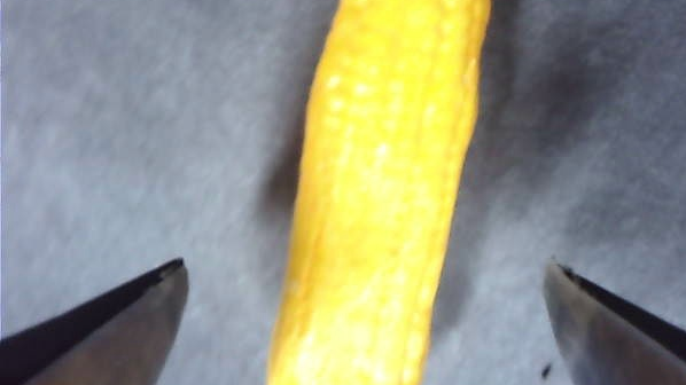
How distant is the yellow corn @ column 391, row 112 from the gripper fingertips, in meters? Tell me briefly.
Approximately 0.046 metres.
